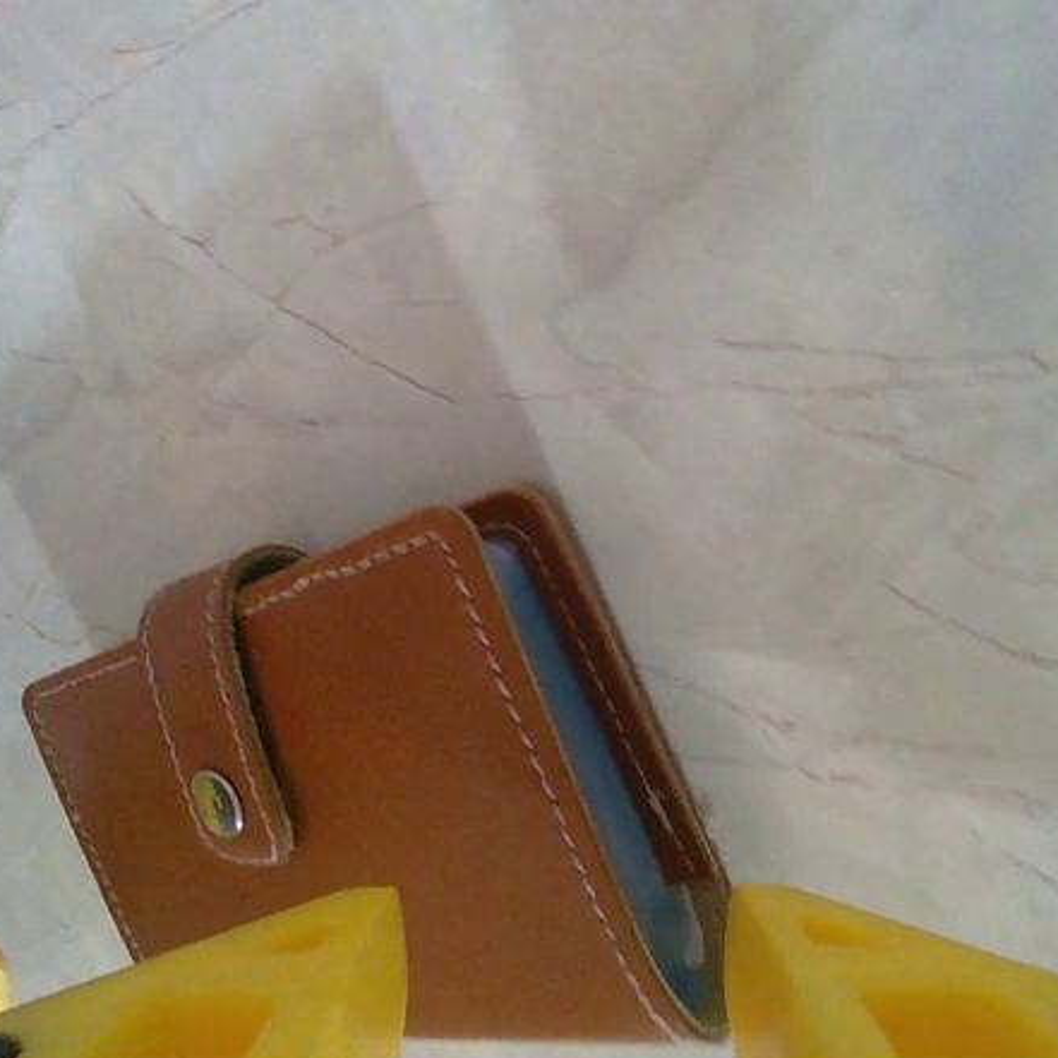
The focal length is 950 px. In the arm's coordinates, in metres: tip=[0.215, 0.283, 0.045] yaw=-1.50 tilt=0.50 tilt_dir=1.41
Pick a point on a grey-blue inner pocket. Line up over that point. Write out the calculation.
Grey-blue inner pocket: at (596, 744)
Where the gripper would land: (645, 825)
Gap right in the picture ≈ -0.010 m
Gap up in the picture ≈ 0.007 m
Picture right, in the arm's axes = (cos(yaw), sin(yaw)) = (cos(-1.50), sin(-1.50)) = (0.071, -0.997)
Picture up, in the arm's axes = (-sin(yaw), cos(yaw)) = (0.997, 0.071)
Move = gap right × picture right + gap up × picture up = -0.010 × (0.071, -0.997) + 0.007 × (0.997, 0.071) = (0.006, 0.010) m
Target = tip + move = (0.215, 0.283) + (0.006, 0.010) = (0.221, 0.293) m
Distance to move = √(0.006² + 0.010²) = 0.012 m
Lined up before the move (within 0.02 m)? 0.012 < 0.02, so yes
